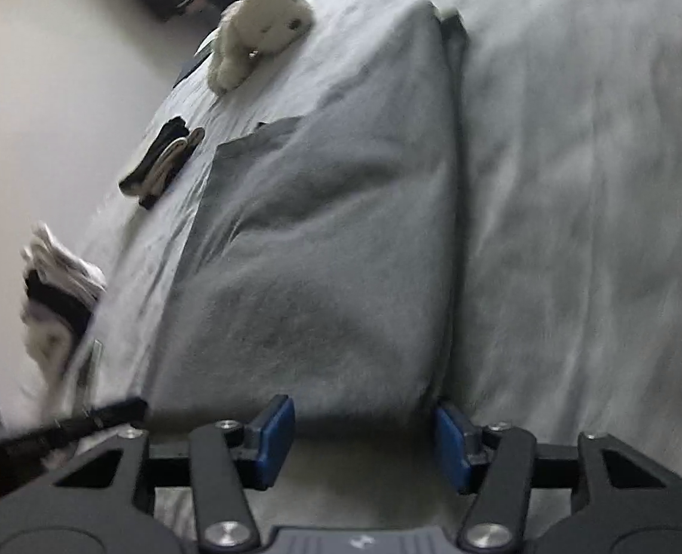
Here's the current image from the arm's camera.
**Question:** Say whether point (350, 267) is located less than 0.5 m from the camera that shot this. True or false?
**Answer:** True.

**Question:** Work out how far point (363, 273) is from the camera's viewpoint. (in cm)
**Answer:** Its depth is about 20.5 cm.

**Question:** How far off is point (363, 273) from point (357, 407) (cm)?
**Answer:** Estimated: 6.6 cm.

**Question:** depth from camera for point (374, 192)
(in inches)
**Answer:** 9.3 in.

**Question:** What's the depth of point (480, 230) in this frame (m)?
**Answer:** Depth: 0.185 m.

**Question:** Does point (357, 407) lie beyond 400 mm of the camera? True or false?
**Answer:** False.

